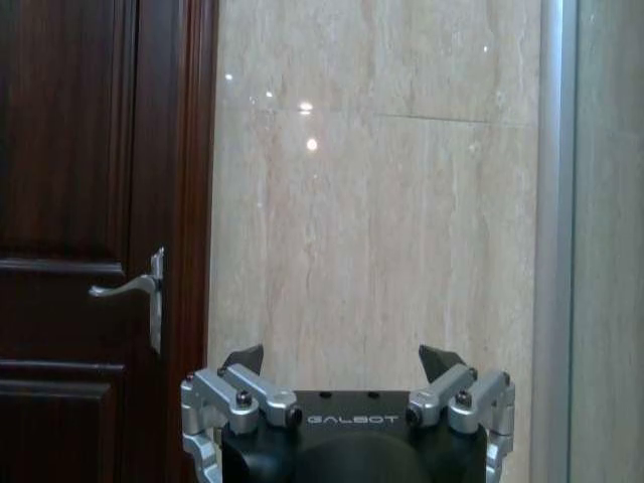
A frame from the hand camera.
The range from the camera to the spot at (568,261) is 46.5 cm.
The scene depth at the spot at (296,159) is 50.0 cm.
The spot at (254,33) is at a depth of 50.2 cm.
The distance between the lens and the spot at (234,149) is 49.9 cm.
The real-world distance between the spot at (186,270) and the spot at (254,33) is approximately 28.8 cm.
From the lens, the spot at (192,93) is about 48.4 cm away.
The spot at (186,270) lies at roughly 48.0 cm from the camera.
